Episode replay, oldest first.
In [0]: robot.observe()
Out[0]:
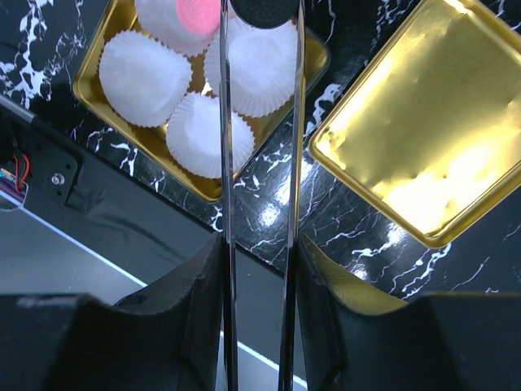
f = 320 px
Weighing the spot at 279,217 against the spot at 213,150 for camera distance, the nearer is the spot at 213,150.
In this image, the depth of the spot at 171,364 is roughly 0.062 metres.
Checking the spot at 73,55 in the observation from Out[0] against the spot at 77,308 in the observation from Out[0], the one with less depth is the spot at 77,308 in the observation from Out[0].
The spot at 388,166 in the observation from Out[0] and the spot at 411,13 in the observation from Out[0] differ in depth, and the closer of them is the spot at 411,13 in the observation from Out[0].
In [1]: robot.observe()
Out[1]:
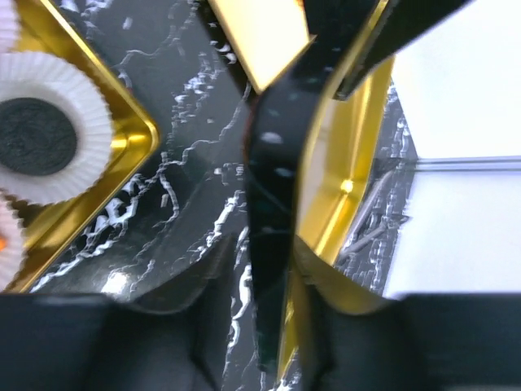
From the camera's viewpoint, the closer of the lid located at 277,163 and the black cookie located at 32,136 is the lid.
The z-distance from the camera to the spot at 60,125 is 0.197 metres.
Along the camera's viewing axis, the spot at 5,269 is 0.173 metres out.
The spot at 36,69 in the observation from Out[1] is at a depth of 0.182 metres.
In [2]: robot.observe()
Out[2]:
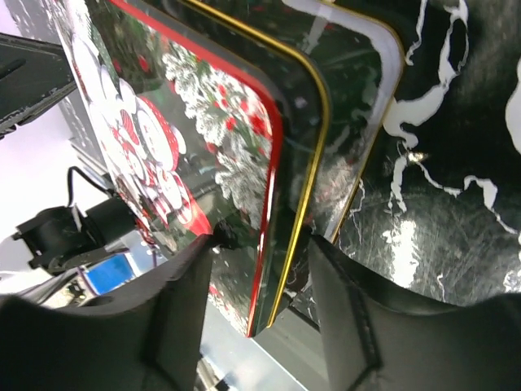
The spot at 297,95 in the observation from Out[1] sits 0.092 metres from the camera.
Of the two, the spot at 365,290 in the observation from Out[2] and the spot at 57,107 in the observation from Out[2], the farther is the spot at 57,107 in the observation from Out[2].
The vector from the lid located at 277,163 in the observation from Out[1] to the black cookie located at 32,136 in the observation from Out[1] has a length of 0.170 metres.
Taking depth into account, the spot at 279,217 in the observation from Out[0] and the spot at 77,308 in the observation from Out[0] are 0.319 metres apart.
